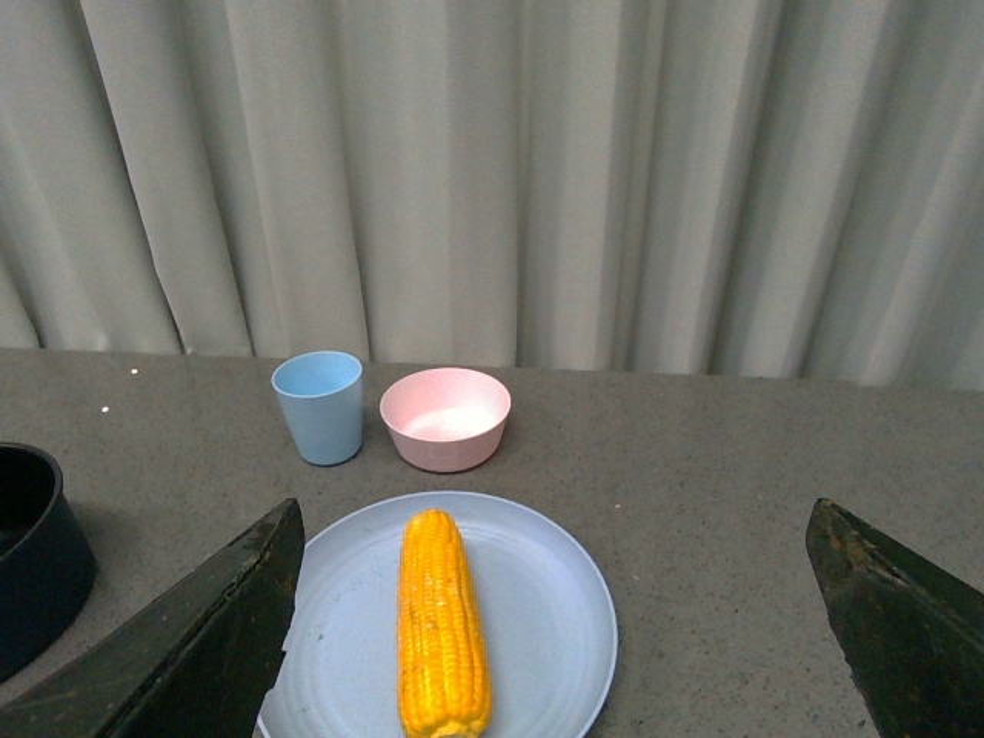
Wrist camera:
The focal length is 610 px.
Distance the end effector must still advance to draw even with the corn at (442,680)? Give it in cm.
12.4
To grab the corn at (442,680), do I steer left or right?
left
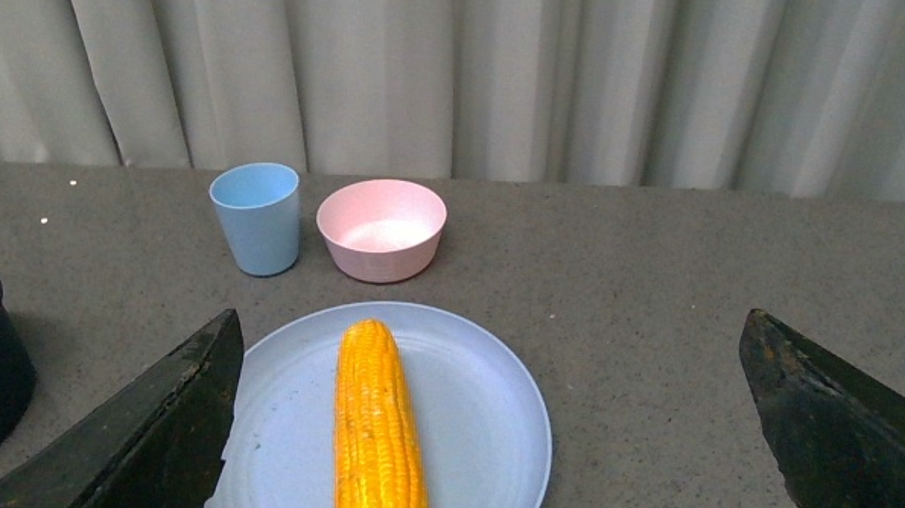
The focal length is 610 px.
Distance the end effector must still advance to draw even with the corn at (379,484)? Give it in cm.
12.6
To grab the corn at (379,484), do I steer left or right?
left
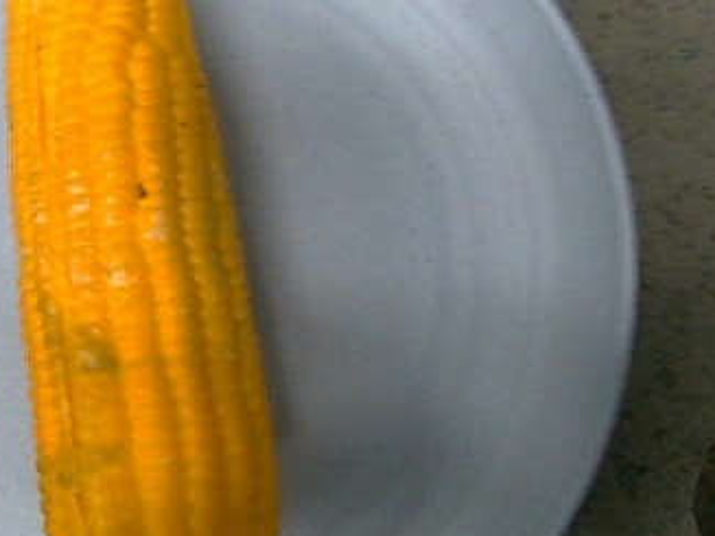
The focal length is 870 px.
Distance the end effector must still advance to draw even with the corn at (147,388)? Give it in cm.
5.8
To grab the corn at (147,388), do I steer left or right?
left
